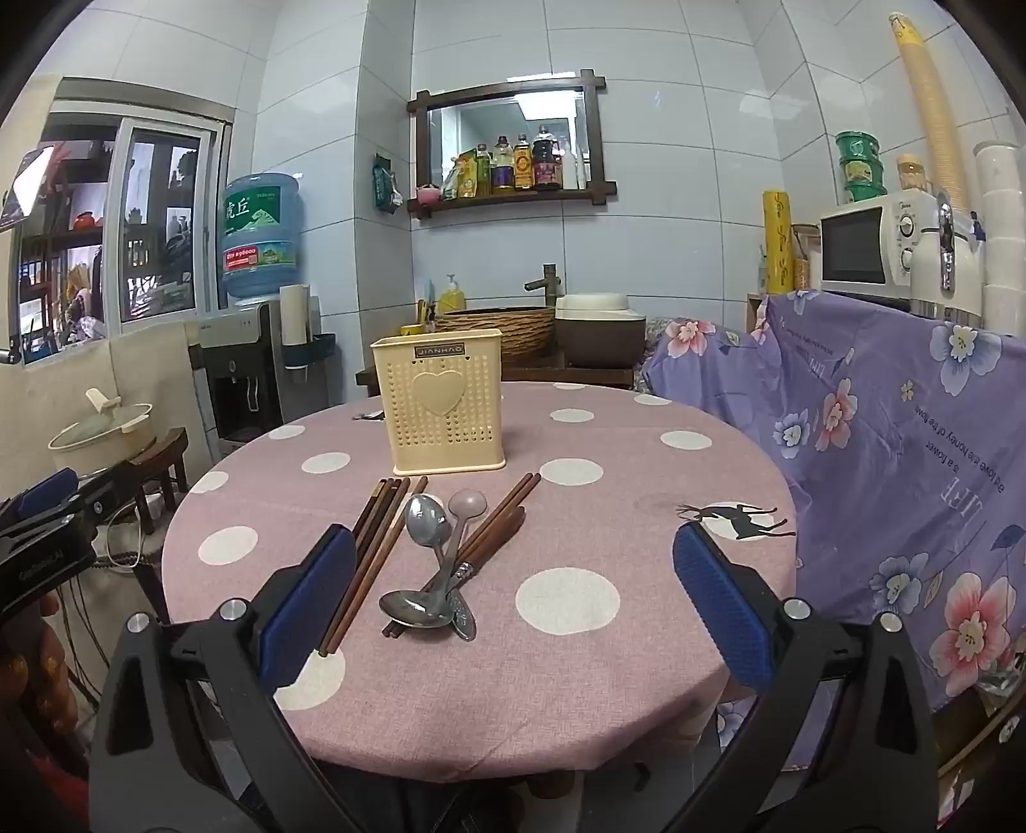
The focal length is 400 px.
- Hey, can you tell me if the cream utensil holder at pixel (440, 404) is narrower than 27 centimetres?
Options: No | Yes
- Yes
- the spot where the cream utensil holder at pixel (440, 404) is: what camera-relative move (left/right, up/down, forward/back) gets the pale pink spoon at pixel (469, 503) there?
Options: 3.8 centimetres right / 9.4 centimetres down / 6.5 centimetres forward | 3.8 centimetres left / 9.4 centimetres up / 6.5 centimetres forward | 3.8 centimetres left / 9.4 centimetres down / 6.5 centimetres forward | 3.8 centimetres right / 9.4 centimetres up / 6.5 centimetres forward
- 3.8 centimetres left / 9.4 centimetres up / 6.5 centimetres forward
